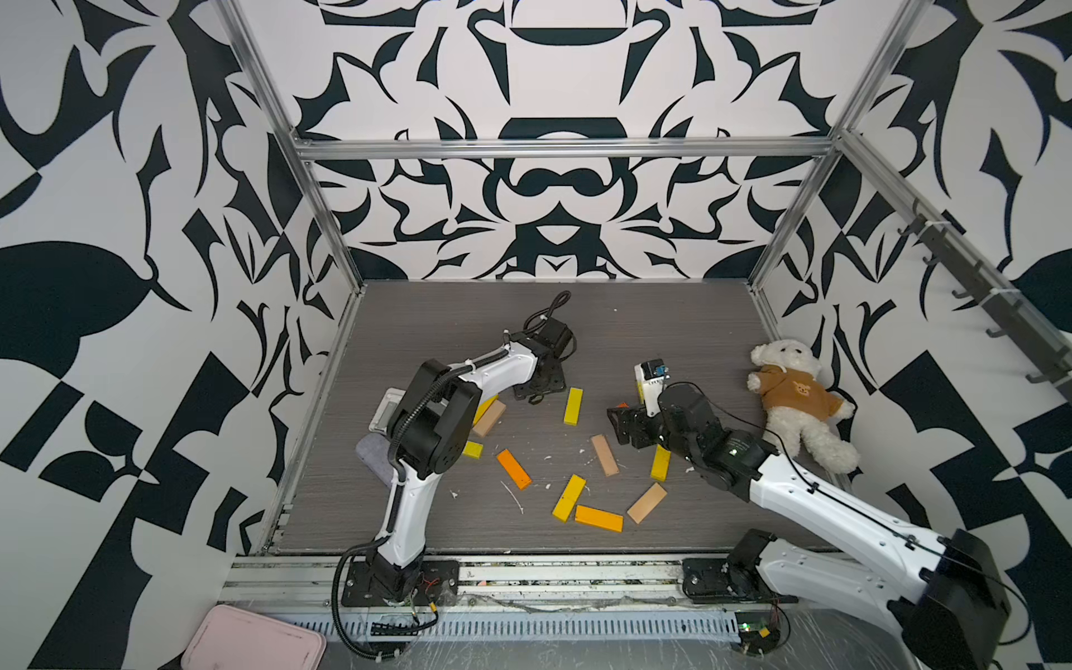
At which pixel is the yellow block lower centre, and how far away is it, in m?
(575, 484), 0.863 m
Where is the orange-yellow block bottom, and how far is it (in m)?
(607, 520), 0.819 m
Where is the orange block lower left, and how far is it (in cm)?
(507, 459), 89.6 cm
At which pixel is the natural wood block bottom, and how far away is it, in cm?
(641, 510), 82.9 cm
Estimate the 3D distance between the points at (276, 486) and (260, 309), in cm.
38.2
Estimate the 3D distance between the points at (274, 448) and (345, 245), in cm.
54.7
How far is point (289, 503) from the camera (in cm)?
86.4
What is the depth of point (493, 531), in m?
0.817
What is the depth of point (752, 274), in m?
1.265
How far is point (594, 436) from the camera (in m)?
0.925
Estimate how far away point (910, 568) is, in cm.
42.3
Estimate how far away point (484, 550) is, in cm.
80.5
